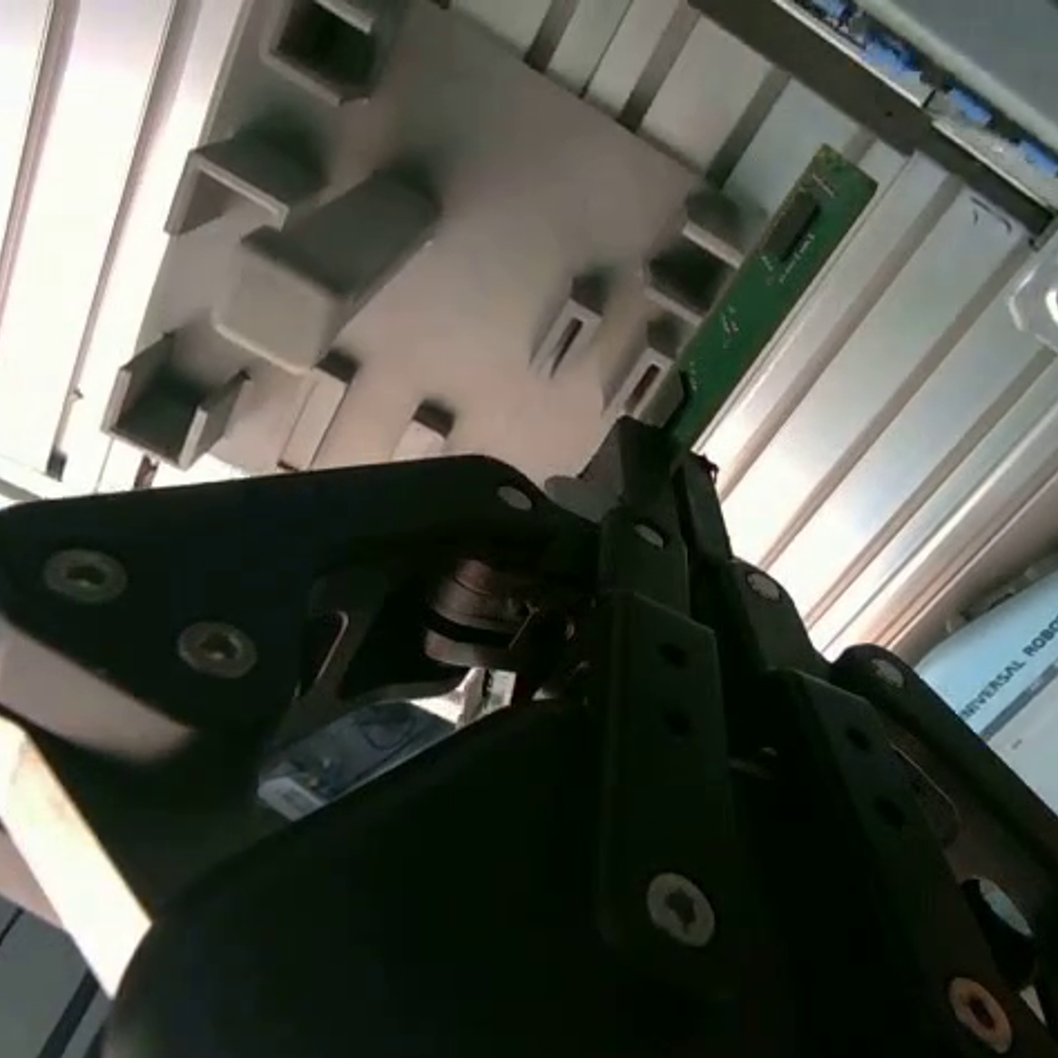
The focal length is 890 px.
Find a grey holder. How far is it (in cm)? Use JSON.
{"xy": [164, 414], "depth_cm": 38.0}
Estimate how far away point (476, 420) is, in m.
0.39
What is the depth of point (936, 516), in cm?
41.1
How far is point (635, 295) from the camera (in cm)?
36.0
